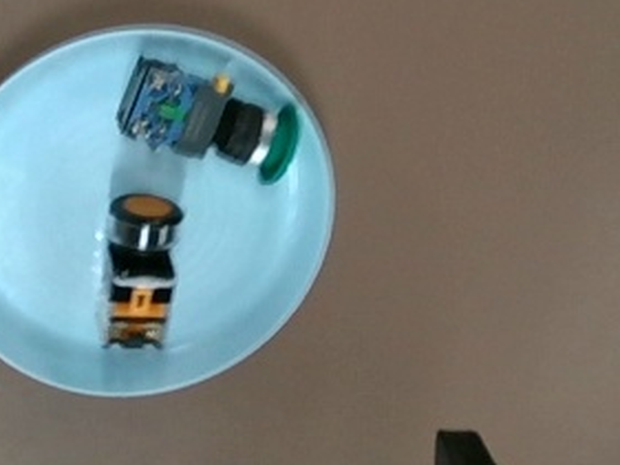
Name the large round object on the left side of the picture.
a plate or shallow dish
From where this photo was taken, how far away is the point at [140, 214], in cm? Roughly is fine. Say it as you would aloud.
Thirty-eight centimetres.
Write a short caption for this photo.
Two push-button switches lie on a light blue plate on a brown surface.
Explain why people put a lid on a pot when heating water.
A lid traps heat and steam, so the water boils faster and uses less energy.
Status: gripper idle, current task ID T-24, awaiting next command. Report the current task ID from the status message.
T-24
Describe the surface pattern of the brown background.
plain, with no pattern
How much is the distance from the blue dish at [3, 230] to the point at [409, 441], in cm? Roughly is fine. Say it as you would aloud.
Twenty-seven centimetres.
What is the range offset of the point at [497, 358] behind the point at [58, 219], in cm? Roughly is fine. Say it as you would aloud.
Thirteen centimetres.
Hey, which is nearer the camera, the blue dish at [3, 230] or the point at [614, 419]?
The blue dish at [3, 230].
